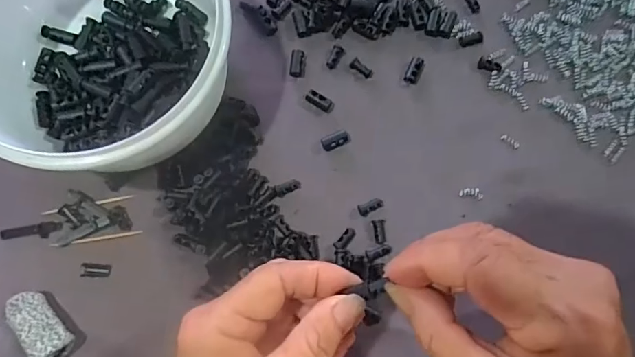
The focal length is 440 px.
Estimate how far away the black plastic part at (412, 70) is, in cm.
32.2
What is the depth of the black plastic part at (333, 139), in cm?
31.3
